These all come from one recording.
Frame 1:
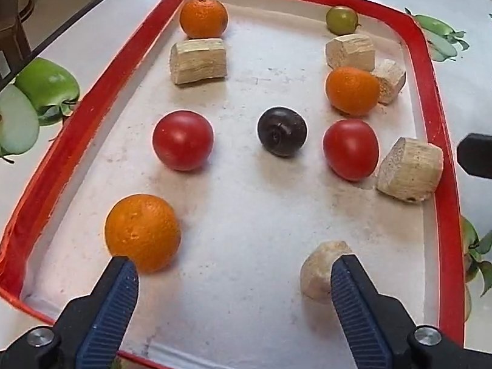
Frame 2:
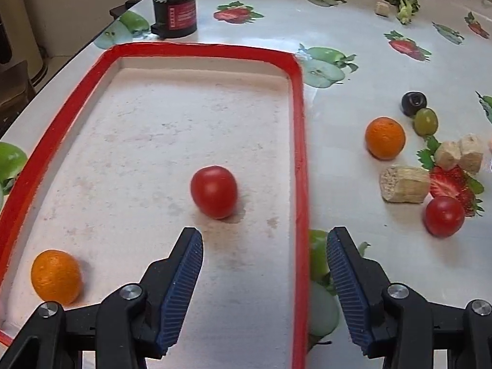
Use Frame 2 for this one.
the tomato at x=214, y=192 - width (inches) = 1.2
